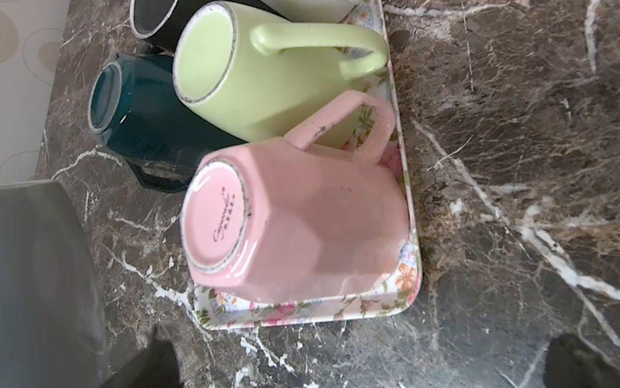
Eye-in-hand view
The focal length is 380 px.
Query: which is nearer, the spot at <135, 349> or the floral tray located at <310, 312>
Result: The floral tray located at <310, 312>.
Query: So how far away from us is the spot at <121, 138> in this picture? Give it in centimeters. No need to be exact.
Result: 26 cm.
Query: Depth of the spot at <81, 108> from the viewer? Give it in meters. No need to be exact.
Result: 0.62 m.
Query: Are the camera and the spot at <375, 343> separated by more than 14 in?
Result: No.
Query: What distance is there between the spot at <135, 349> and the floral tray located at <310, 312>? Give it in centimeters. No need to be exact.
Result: 25 cm.
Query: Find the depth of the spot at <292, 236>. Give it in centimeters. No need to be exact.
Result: 17 cm.
